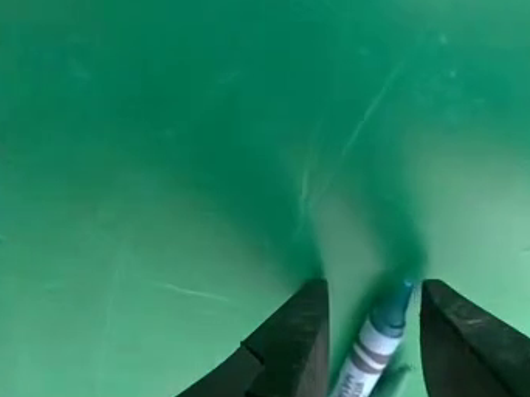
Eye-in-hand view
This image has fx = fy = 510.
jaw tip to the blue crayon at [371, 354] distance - 0.5 in
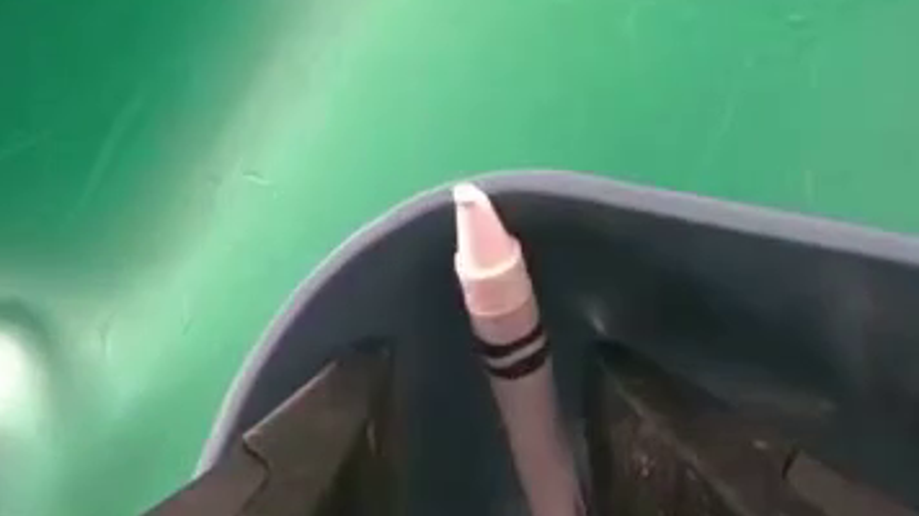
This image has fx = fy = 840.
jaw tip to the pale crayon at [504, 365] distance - 0.3 in
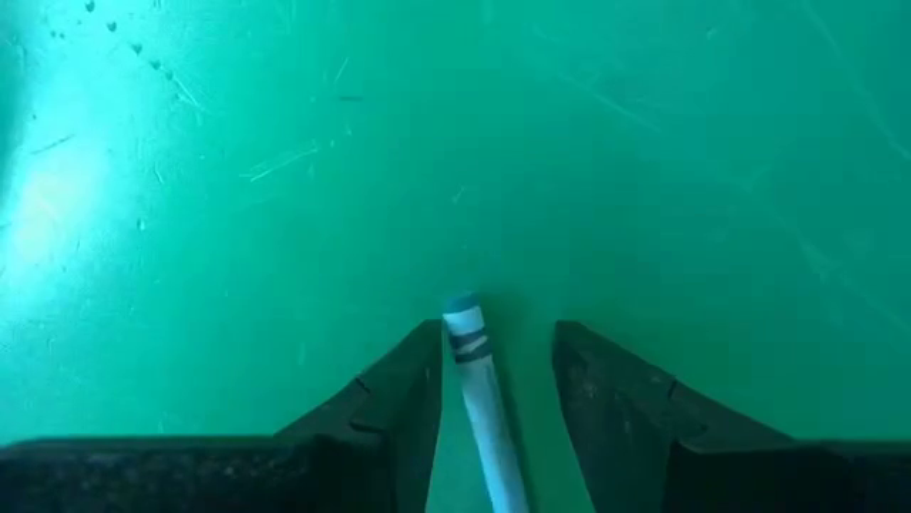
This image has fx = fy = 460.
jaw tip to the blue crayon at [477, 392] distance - 0.5 in
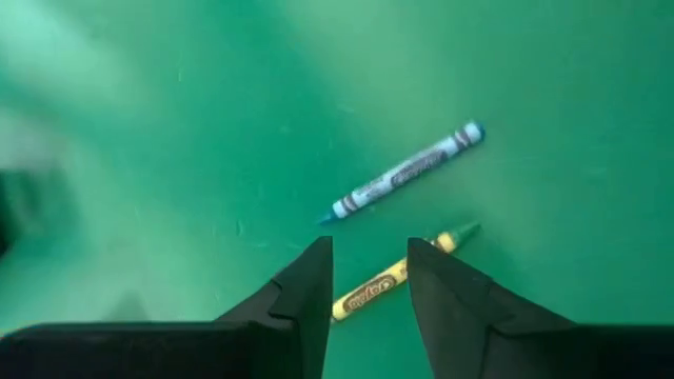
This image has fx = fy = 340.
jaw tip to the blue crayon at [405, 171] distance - 2.6 in
